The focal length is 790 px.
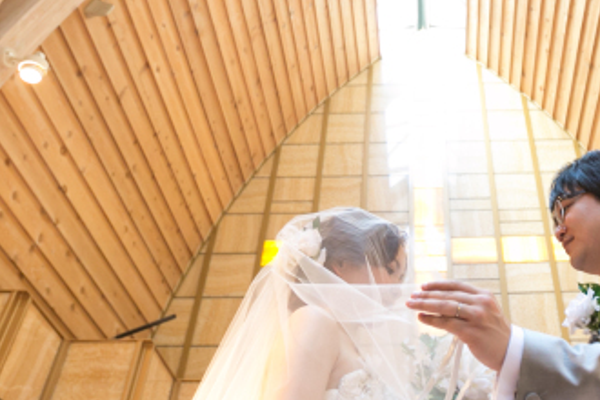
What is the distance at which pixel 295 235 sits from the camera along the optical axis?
93.3 inches

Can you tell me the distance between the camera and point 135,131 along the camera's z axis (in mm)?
6286

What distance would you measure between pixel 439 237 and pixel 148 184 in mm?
2529

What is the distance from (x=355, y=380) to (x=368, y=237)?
50 cm

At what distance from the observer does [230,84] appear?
23.3 ft

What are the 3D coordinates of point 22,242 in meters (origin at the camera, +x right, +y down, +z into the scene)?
(-1.73, 0.25, 5.43)

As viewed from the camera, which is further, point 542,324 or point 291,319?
point 542,324

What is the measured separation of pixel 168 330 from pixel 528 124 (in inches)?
154

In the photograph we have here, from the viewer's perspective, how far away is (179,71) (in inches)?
255

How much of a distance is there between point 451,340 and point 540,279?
4.96 meters

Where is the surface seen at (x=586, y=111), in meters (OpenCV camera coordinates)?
(2.65, -0.80, 6.98)

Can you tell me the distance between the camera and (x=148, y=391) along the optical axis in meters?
5.37

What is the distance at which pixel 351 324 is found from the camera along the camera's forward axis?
2052 mm

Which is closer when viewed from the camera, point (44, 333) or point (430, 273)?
point (44, 333)

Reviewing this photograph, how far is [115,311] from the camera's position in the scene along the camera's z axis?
6514 millimetres

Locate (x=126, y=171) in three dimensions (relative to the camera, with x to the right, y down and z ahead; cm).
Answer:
(-130, -24, 632)

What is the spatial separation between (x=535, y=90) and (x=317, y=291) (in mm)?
6282

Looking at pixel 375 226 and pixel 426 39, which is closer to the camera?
pixel 375 226

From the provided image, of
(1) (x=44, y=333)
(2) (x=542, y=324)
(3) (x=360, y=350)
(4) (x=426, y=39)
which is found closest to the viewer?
(3) (x=360, y=350)

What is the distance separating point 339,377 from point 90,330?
4597 mm

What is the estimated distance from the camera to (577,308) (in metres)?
1.97

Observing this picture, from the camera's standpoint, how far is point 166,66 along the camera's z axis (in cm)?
631

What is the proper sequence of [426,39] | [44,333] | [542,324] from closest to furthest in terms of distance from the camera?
[44,333] → [542,324] → [426,39]
